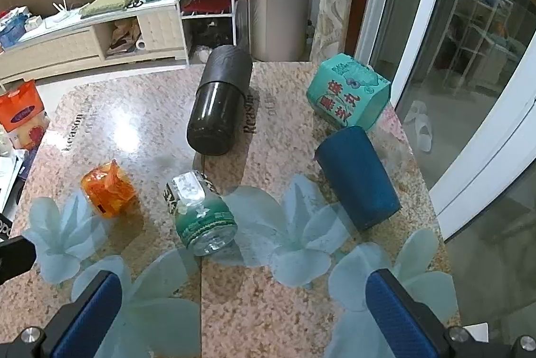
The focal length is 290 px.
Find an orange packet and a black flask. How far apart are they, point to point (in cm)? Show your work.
Orange packet: at (108, 189), depth ≈ 32.4 cm
Black flask: at (217, 103), depth ≈ 37.8 cm
Offset across the image ≈ 17.1 cm
Depth offset = 37.8 - 32.4 = 5.4 cm
Straight-line distance = sqrt(offset across the image^2 + depth offset^2) = sqrt(17.1^2 + 5.4^2) = 17.9 cm
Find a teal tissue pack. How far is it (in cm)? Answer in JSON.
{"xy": [348, 98], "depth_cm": 36.2}
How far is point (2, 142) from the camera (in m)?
0.812
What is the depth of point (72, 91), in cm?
52.2
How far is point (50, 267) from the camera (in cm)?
33.0
